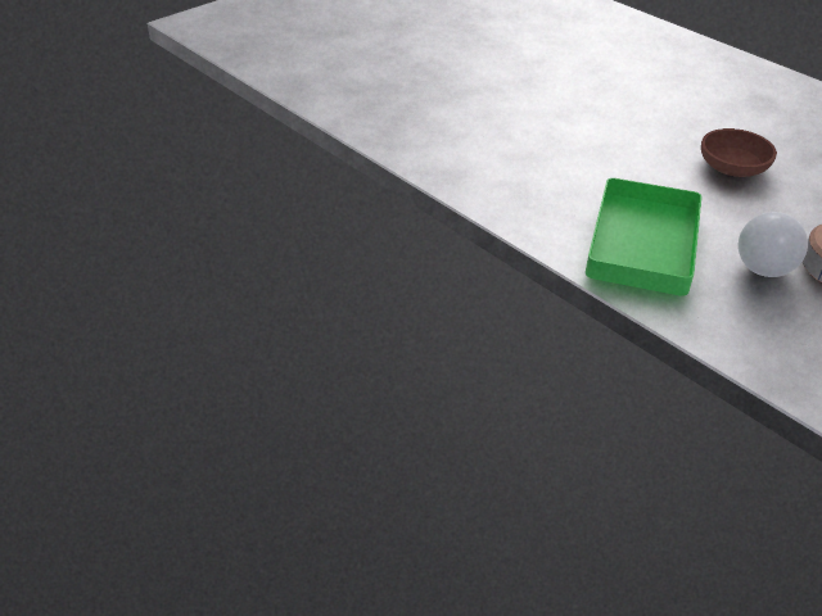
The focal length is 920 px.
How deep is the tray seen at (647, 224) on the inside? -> 2.2 cm
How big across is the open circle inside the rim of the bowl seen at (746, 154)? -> 8.0 cm
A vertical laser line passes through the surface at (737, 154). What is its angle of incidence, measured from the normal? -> 1 degree
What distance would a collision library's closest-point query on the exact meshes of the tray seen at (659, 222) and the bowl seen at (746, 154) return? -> 7.6 cm
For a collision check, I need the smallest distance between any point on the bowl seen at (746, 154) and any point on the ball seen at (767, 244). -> 12.7 cm
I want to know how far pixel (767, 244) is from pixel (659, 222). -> 13.7 cm
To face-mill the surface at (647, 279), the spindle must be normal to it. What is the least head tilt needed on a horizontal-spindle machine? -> 0 degrees
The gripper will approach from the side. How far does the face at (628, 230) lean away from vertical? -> 90 degrees
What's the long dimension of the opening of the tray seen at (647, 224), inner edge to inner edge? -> 15.6 cm
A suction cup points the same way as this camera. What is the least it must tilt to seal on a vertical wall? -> 41 degrees
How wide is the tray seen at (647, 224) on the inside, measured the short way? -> 10.2 cm
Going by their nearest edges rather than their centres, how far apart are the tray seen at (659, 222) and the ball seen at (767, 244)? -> 4.0 cm
